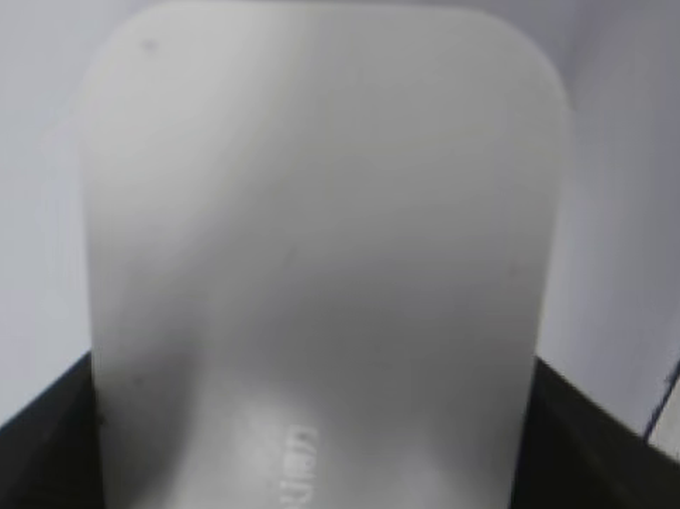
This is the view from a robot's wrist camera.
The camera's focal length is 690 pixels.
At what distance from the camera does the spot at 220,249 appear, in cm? About 10 cm
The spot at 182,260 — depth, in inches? About 4 in
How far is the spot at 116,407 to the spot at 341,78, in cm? About 6 cm
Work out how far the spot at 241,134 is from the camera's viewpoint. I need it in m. About 0.09 m
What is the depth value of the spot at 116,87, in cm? About 9 cm
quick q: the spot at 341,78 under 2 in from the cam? No
